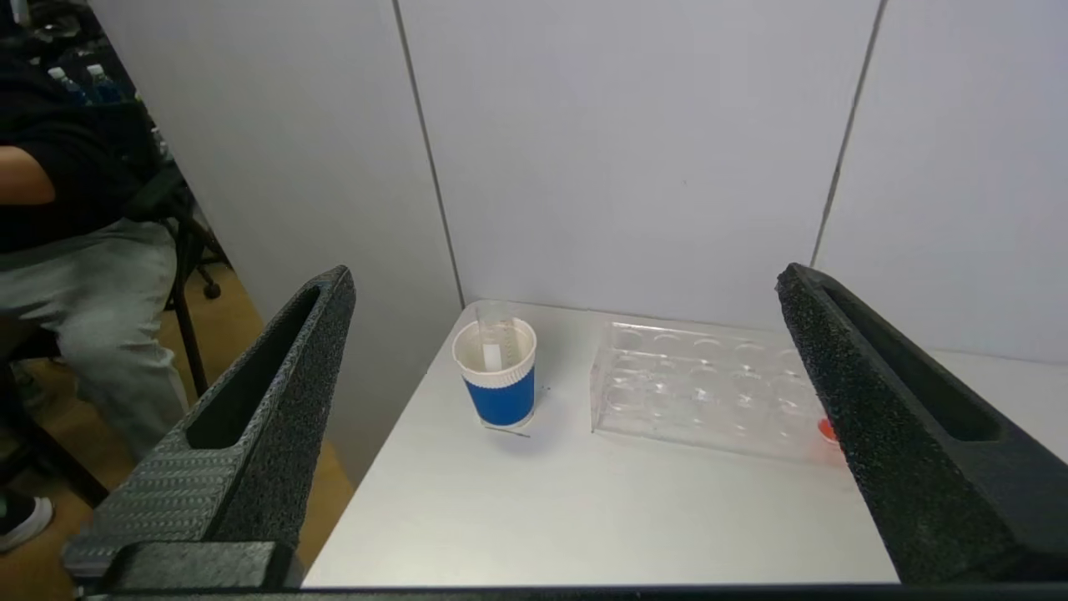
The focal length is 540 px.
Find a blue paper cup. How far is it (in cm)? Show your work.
Pixel: (502, 389)
Endpoints: (461, 372), (533, 372)
Size in pixels = 533 − 461 = 72 px
Real size ≈ 6.8 cm
Depth = focal length × real size / size in pixels = 540 × 6.8 / 72 = 51.0 cm
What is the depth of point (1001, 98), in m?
0.410
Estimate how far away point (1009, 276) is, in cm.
49.3
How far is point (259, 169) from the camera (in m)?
0.716
